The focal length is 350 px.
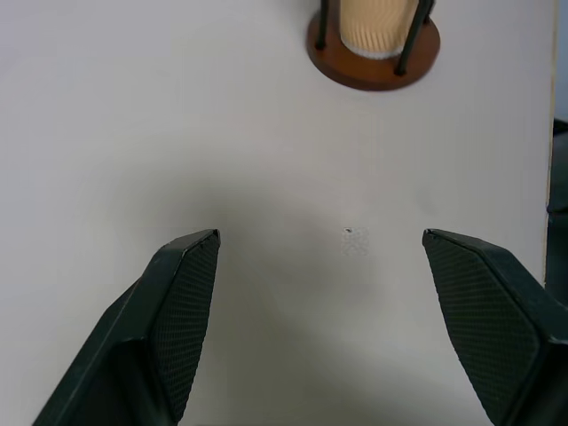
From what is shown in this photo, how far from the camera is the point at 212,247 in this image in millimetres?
98

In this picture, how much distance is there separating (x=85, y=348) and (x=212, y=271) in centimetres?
4.2

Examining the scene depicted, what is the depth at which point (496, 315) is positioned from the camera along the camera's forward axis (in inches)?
2.66

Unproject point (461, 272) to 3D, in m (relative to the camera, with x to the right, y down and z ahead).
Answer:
(0.042, 0.014, 0.082)

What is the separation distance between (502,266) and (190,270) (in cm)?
6.6

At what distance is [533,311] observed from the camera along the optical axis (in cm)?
6.1

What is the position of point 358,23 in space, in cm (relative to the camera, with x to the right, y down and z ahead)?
(5.4, -13.8, 25.0)

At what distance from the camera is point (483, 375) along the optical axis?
7.3 centimetres

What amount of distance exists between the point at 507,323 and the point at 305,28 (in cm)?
29.2

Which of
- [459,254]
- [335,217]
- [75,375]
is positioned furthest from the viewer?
[335,217]

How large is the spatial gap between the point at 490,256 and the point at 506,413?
30 mm

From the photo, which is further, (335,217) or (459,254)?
(335,217)

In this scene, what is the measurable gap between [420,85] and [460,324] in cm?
23.0

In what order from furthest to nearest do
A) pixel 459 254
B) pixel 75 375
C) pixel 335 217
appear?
pixel 335 217 > pixel 459 254 > pixel 75 375

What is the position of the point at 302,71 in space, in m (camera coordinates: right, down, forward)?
(0.014, -0.113, 0.275)

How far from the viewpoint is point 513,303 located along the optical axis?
63 millimetres

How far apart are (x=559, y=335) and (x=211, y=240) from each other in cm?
7.7

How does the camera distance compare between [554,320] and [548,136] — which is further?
[548,136]

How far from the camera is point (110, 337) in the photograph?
0.194ft

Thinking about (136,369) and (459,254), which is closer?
(136,369)

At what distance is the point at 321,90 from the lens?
0.267m

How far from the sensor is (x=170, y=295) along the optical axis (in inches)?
2.65

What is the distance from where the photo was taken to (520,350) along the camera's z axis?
62 millimetres
